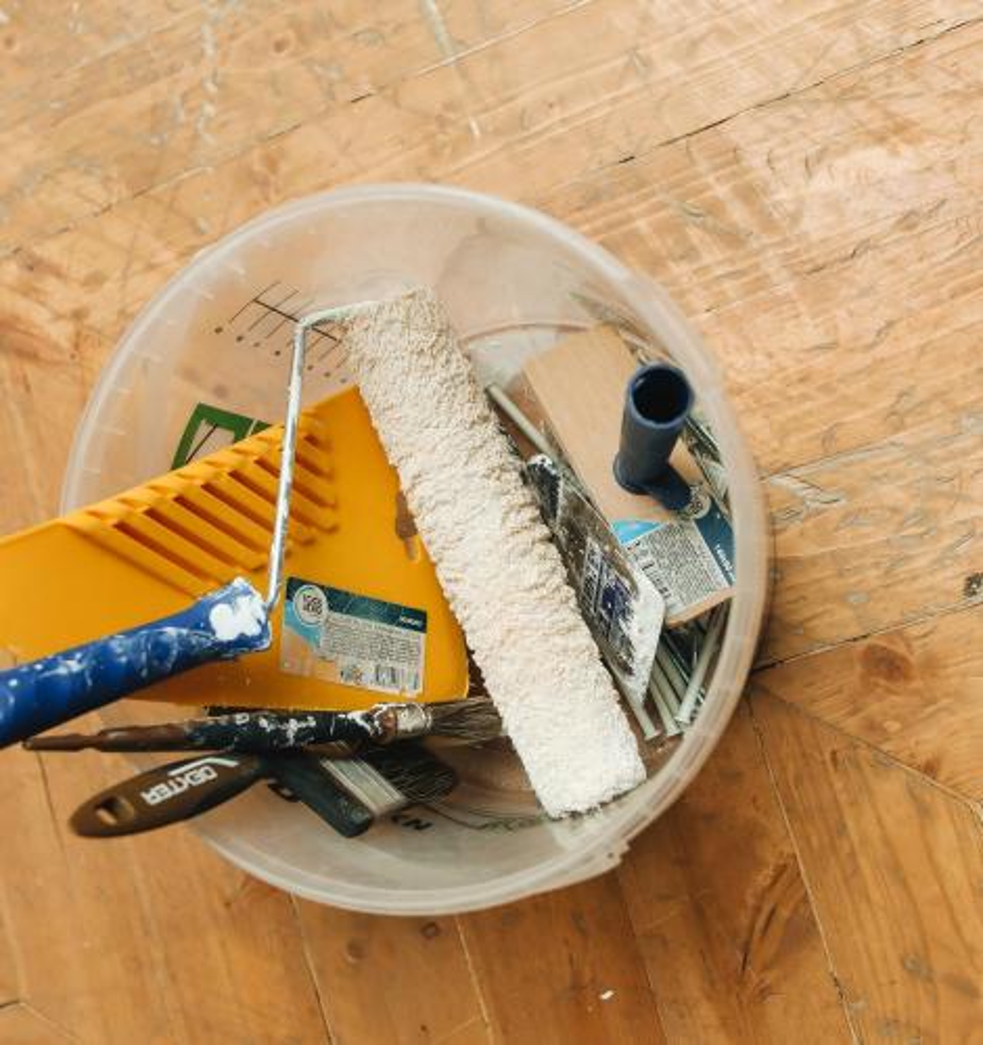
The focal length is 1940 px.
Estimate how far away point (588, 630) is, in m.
0.890
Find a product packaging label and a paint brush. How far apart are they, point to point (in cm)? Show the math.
Product packaging label: at (352, 638), depth: about 89.5 cm
Paint brush: at (298, 730), depth: about 83.2 cm
Difference across the image: about 4.0 cm
Depth difference = 89.5 - 83.2 = 6.3 cm
Straight-line distance = sqrt(difference across the image^2 + depth difference^2) = sqrt(4.0^2 + 6.3^2) = 7.5 cm
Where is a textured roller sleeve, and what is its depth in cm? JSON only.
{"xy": [492, 554], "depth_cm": 87.9}
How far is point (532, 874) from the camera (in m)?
0.805
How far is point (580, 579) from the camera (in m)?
0.903
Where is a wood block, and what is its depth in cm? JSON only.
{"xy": [592, 452], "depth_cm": 88.4}
